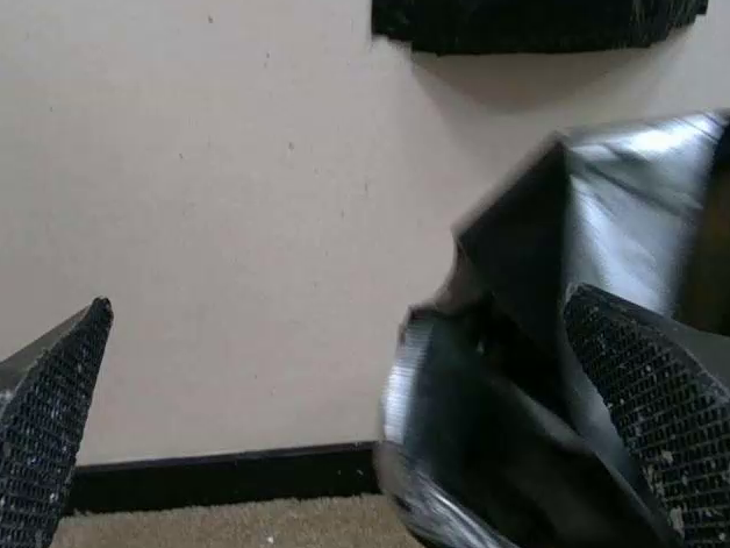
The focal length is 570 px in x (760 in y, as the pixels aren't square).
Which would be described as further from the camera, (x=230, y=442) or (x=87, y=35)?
(x=230, y=442)

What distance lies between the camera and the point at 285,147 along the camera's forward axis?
1.860ft

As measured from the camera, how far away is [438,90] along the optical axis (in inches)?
22.61

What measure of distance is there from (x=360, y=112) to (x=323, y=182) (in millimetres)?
65

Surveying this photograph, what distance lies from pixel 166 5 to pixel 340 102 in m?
0.180

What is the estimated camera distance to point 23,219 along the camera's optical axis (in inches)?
21.40

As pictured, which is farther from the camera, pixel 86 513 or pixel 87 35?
pixel 86 513

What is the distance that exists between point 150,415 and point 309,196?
0.886 ft

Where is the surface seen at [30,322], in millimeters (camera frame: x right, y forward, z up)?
(-364, 576, -40)

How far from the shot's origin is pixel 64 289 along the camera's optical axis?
0.573 meters

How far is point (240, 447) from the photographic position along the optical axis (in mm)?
665

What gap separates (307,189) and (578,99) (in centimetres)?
28.2

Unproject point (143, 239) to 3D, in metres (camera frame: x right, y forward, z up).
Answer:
(-0.233, 0.571, 0.027)

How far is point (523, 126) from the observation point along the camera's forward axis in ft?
1.965

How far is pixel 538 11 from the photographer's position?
0.525m

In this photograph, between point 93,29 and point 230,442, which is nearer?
point 93,29

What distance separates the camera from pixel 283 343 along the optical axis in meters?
0.635
